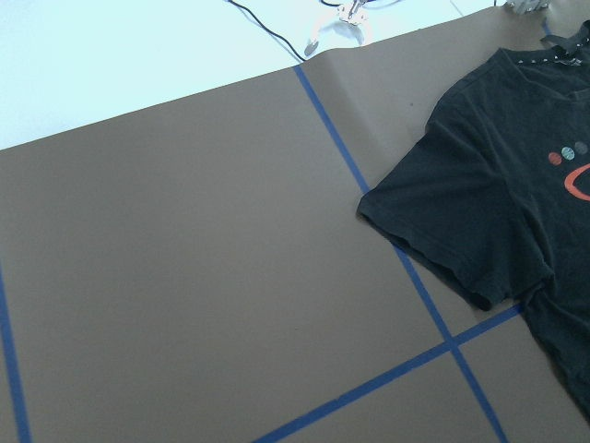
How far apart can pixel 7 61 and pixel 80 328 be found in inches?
19.58

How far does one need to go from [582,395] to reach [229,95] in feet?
1.721

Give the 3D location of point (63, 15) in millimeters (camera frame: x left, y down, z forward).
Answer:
(394, -354, 723)

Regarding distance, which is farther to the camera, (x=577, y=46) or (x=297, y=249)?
(x=577, y=46)

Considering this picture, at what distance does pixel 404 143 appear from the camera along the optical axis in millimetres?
549

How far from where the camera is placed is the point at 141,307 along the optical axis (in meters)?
0.437

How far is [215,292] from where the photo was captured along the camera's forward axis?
0.451m

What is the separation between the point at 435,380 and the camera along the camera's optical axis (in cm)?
43.4

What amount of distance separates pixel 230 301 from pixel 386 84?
1.182ft

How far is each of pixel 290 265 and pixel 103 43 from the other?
522 mm

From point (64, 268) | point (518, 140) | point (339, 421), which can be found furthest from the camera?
point (518, 140)

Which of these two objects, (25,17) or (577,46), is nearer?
(577,46)

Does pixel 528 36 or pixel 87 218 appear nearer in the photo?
pixel 87 218

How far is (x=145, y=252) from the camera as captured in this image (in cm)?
46.1

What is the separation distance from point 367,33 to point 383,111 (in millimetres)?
269

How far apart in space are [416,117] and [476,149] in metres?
0.086

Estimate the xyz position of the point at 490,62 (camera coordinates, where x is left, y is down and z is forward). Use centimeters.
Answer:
(-27.9, -23.0, 61.1)

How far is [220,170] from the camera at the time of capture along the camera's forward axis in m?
0.509

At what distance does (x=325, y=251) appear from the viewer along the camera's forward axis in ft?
1.574

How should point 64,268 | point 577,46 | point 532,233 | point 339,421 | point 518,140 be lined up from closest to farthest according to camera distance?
point 339,421 < point 64,268 < point 532,233 < point 518,140 < point 577,46

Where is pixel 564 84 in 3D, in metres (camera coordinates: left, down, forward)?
(-0.386, -0.200, 0.612)

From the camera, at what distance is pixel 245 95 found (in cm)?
55.7

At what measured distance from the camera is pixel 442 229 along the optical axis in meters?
0.501
